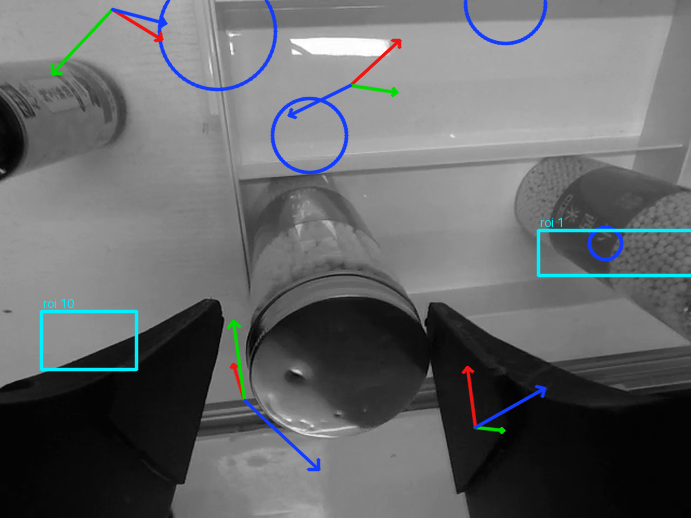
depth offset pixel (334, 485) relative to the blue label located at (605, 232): 17 centimetres.
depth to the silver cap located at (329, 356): 13 centimetres.
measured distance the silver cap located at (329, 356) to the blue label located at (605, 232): 16 centimetres.
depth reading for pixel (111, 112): 21 centimetres.
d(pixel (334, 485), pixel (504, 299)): 22 centimetres.
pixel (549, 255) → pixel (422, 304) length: 10 centimetres.
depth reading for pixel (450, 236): 29 centimetres.
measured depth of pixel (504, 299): 31 centimetres.
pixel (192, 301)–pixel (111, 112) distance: 13 centimetres.
